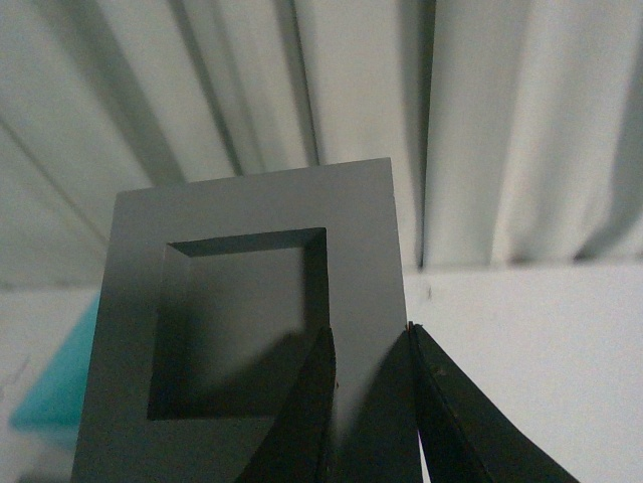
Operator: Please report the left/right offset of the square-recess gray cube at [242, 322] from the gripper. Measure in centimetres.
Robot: About 3 cm to the left, I think.
